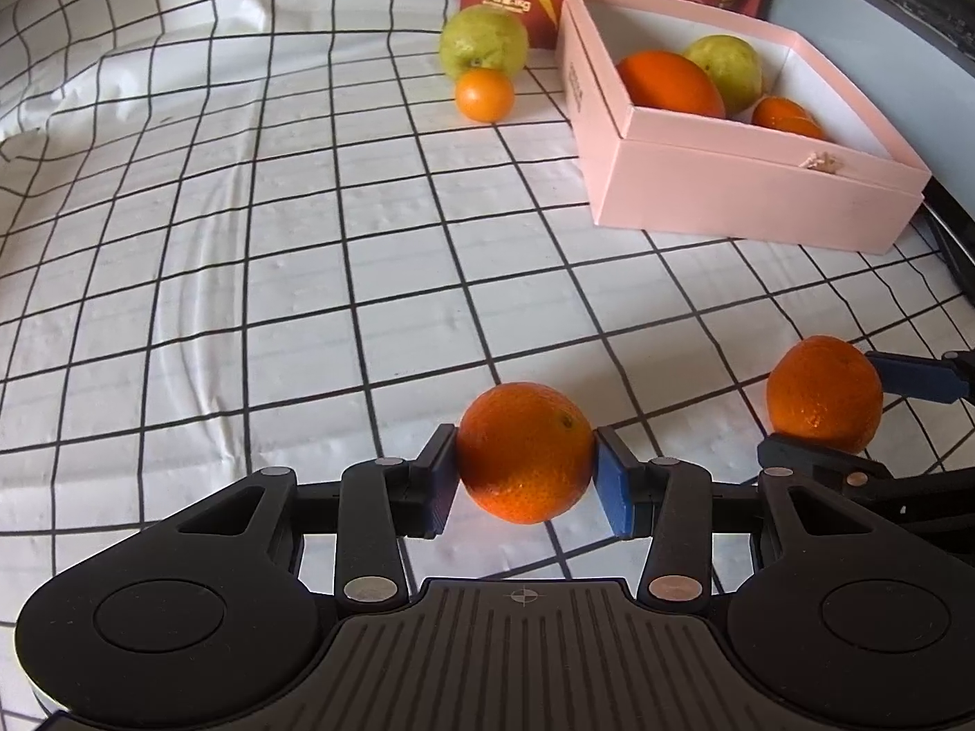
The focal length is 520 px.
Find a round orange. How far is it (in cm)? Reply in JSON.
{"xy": [522, 442], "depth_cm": 12.5}
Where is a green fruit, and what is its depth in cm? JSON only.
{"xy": [487, 36], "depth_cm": 27.5}
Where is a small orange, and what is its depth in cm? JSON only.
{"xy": [664, 80], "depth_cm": 22.1}
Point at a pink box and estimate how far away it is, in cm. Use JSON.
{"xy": [660, 171], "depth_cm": 21.9}
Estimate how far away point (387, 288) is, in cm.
21.0
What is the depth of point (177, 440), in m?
0.155
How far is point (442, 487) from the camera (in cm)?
11.1
